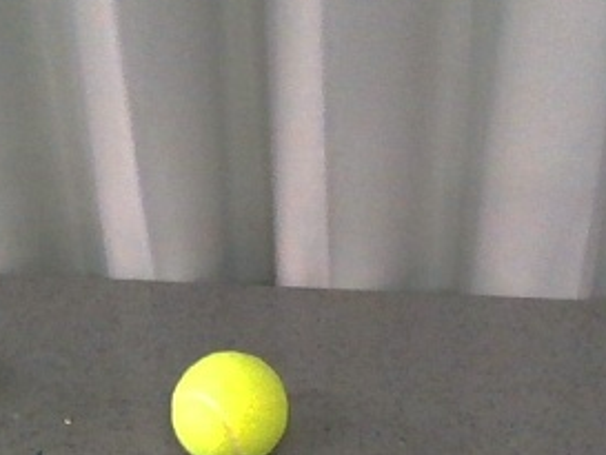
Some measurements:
The camera depth at the spot at (316, 5) is 0.604 m.
The spot at (218, 231) is at a depth of 0.729 m.
The vector from the spot at (218, 231) to the spot at (600, 440) has a length of 0.344 m.
By my estimate, the spot at (602, 371) is 0.607 m from the camera.
Measured in 3D, the distance from the spot at (602, 371) to the spot at (316, 5) is 0.320 m.
The spot at (236, 98) sits 0.681 m from the camera.
The spot at (600, 440) has a depth from the camera of 0.537 m.
